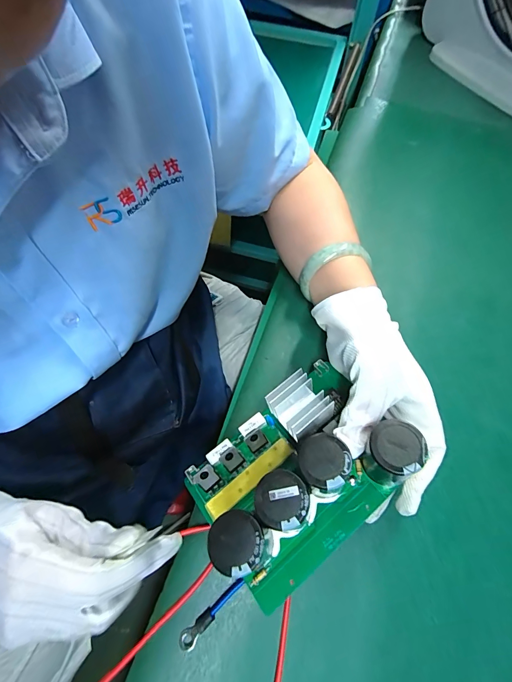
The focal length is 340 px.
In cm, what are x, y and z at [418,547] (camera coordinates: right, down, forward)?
(13.0, 16.5, 26.8)

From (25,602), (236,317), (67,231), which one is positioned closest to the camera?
(25,602)

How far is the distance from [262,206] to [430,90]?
1.257ft

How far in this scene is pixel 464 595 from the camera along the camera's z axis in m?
0.258

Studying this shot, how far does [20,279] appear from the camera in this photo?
0.228 meters

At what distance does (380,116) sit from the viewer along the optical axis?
1.575 feet

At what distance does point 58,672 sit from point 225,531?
43.7 cm

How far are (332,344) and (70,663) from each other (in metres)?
0.534

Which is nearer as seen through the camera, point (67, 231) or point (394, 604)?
point (67, 231)

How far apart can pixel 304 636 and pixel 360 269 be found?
0.287 metres

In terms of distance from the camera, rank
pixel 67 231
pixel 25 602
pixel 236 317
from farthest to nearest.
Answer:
pixel 236 317 > pixel 67 231 > pixel 25 602

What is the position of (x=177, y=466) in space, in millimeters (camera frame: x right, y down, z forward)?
(-126, 201, 536)

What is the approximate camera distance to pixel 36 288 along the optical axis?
0.238 meters

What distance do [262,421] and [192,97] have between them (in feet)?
0.781

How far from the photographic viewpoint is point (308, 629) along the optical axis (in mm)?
247

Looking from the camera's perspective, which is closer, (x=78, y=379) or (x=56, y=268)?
(x=56, y=268)

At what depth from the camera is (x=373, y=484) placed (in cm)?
24.7

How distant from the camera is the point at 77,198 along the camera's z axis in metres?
0.223

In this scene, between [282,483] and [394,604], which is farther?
[394,604]

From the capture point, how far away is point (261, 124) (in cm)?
28.4

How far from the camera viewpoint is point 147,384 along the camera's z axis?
15.04 inches

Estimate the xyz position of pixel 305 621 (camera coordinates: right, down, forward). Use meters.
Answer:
(0.036, 0.208, 0.249)

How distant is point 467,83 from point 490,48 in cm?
4.3
